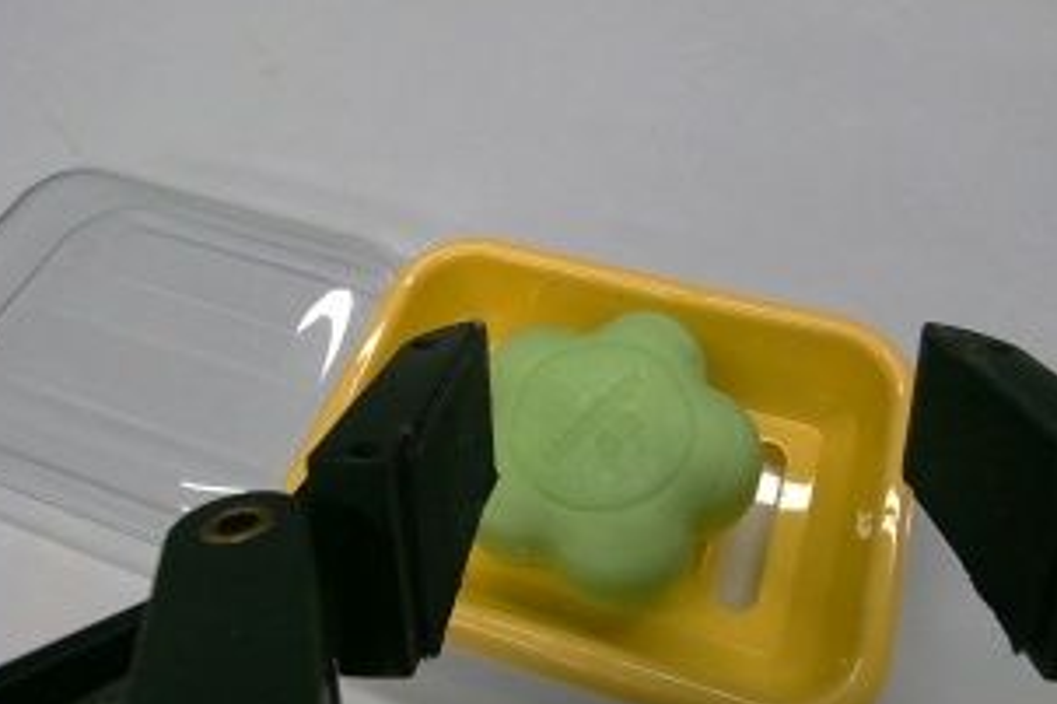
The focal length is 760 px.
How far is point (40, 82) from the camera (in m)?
0.288
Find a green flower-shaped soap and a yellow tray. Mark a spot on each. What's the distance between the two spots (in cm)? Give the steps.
Green flower-shaped soap: at (628, 446), depth ≈ 15.4 cm
Yellow tray: at (799, 670), depth ≈ 16.1 cm
Offset across the image ≈ 6.1 cm
Depth offset = 16.1 - 15.4 = 0.7 cm
Straight-line distance = sqrt(offset across the image^2 + depth offset^2) = sqrt(6.1^2 + 0.7^2) = 6.1 cm
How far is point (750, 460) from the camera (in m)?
0.159
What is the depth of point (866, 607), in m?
0.148
